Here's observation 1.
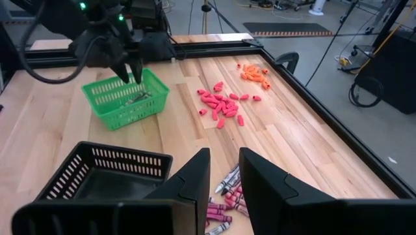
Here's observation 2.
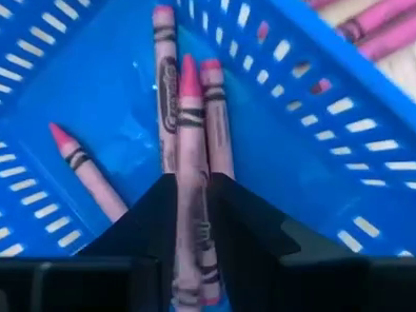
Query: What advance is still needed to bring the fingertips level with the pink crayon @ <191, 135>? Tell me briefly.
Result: About 0.9 cm along the axis.
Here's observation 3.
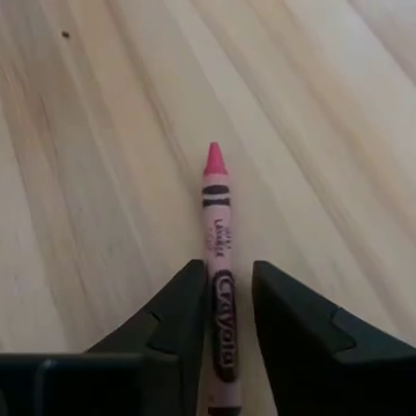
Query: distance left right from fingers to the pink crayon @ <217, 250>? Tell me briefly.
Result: Looks like 0.5 cm left.
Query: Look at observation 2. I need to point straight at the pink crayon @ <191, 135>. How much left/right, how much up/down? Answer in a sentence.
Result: Slide 0.2 cm left and 1.3 cm up.
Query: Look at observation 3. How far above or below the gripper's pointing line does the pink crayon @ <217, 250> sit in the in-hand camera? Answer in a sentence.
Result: Nudge it 0.8 cm up.
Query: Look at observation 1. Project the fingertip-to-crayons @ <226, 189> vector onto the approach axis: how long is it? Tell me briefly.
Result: Something like 19.1 cm.
